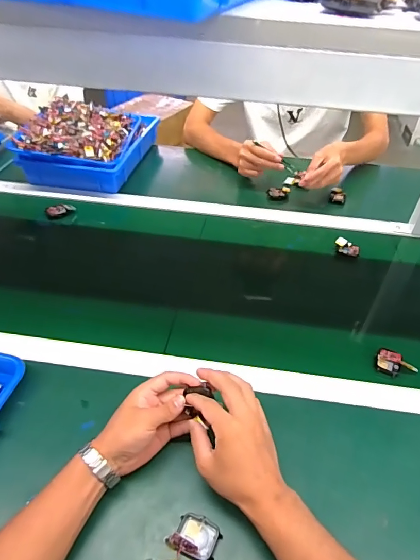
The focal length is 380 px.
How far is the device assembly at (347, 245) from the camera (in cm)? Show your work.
Endpoints: (334, 244), (359, 250)
Real size: about 5.3 cm
Apparent size = sqrt((359 - 334)^2 + (250 - 244)^2) = 26 px
Distance = focal length * real size / apparent size = 380 * 5.3 / 26 = 77.5 cm
